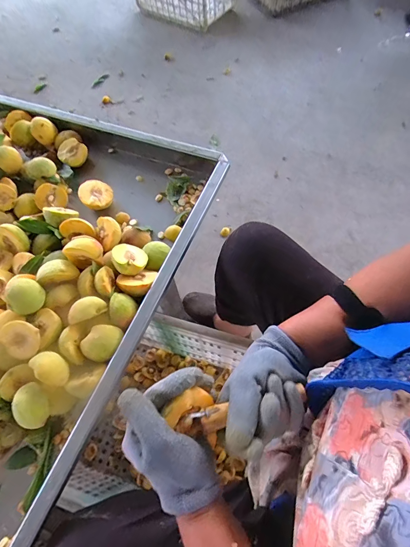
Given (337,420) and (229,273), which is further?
(229,273)

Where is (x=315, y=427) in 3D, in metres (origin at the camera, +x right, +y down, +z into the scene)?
(0.107, 0.150, 0.311)

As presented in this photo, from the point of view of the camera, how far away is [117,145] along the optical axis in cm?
73.2

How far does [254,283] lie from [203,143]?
106.8 centimetres

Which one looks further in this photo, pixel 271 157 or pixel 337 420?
pixel 271 157

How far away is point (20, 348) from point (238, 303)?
356 mm

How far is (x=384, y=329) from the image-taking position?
31.9 cm

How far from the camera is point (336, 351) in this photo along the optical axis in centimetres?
37.2

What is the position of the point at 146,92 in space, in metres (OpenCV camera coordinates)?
(-0.288, -0.883, 1.559)

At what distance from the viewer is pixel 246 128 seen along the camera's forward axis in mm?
1360

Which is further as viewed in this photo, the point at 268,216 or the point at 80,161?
the point at 268,216

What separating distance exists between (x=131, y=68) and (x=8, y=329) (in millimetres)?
1667

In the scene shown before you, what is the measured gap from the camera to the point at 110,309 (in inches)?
19.10

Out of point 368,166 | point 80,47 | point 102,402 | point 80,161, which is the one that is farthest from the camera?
point 80,47

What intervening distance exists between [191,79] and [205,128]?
1.176 ft

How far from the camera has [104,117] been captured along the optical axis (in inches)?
58.12

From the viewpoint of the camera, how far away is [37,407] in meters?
0.443

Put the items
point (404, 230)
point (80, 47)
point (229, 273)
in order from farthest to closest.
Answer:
1. point (80, 47)
2. point (404, 230)
3. point (229, 273)

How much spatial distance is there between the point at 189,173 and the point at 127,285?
315 mm

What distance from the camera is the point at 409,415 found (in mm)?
231

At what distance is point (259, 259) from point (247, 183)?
76.7cm

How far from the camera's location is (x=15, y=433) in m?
0.455

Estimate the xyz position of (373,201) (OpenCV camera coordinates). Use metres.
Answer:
(0.588, -0.252, 1.114)
